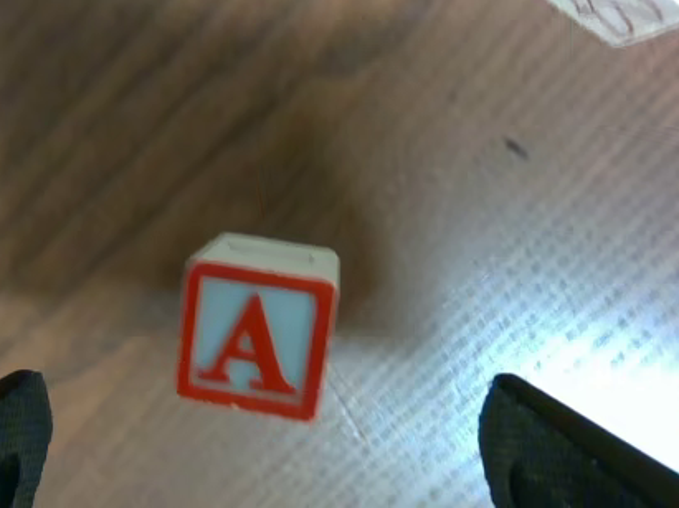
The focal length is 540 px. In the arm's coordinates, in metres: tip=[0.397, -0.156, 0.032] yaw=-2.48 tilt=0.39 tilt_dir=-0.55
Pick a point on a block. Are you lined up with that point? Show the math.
Block: at (261, 282)
Where the gripper would land: (263, 377)
Offset right in the picture ≈ 0.000 m
Offset up in the picture ≈ 0.019 m
Picture right, in the arm's axes = (cos(yaw), sin(yaw)) = (cos(-2.48), sin(-2.48)) = (-0.789, -0.614)
Picture up, in the arm's axes = (-sin(yaw), cos(yaw)) = (0.614, -0.789)
Move = offset right × picture right + offset up × picture up = 0.000 × (-0.789, -0.614) + 0.019 × (0.614, -0.789) = (0.012, -0.015) m
Goal = tip + move = (0.397, -0.156) + (0.012, -0.015) = (0.409, -0.171) m
Distance to move = √(0.012² + (-0.015)²) = 0.019 m
Lined up (within 0.02 m)? 0.019 < 0.02, so yes
